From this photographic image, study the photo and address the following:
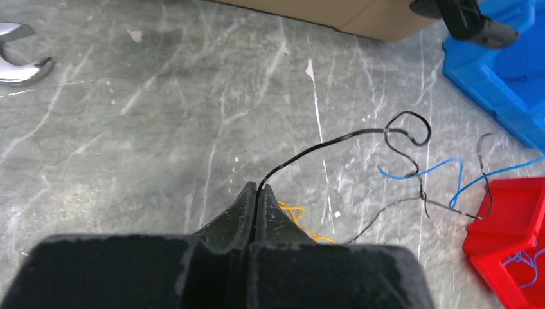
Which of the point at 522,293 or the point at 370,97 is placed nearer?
the point at 370,97

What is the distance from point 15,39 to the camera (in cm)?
19.5

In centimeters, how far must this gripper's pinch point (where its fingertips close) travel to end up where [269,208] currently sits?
4.5

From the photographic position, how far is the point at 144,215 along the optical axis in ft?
0.716

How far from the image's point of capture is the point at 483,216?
0.409 metres

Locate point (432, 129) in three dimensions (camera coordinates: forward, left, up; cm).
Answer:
(40.2, -23.5, 4.0)

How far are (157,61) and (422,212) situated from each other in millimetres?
362

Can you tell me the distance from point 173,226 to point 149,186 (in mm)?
38

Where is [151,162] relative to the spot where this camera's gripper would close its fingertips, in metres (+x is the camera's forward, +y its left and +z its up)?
(0.077, 0.092, 0.012)

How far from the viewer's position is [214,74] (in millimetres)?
261

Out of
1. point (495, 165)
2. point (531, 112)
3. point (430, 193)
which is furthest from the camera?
point (495, 165)

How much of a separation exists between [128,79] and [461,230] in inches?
18.26

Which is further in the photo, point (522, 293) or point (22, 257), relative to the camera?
point (522, 293)

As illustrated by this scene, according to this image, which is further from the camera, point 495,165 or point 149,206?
point 495,165

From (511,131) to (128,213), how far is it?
0.619 m

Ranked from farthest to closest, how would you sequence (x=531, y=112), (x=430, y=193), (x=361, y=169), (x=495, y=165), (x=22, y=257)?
1. (x=495, y=165)
2. (x=531, y=112)
3. (x=430, y=193)
4. (x=361, y=169)
5. (x=22, y=257)

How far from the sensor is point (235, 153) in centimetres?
26.0

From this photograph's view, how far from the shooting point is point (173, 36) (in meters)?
0.248

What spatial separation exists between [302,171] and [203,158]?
10.4cm

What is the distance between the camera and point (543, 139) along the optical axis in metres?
0.469

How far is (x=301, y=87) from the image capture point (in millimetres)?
305

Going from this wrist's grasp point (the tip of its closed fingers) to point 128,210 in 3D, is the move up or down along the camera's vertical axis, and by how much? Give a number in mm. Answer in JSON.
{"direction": "down", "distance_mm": 24}

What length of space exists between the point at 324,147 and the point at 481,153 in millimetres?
323

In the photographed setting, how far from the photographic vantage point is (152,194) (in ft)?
0.731

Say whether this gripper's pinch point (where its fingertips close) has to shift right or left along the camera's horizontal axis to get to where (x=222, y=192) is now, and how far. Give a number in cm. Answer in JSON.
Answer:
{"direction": "left", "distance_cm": 3.8}

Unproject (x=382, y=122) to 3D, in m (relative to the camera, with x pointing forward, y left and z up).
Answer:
(0.356, -0.142, 0.043)

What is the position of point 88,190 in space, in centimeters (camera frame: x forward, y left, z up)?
(20.4, 13.6, -2.5)
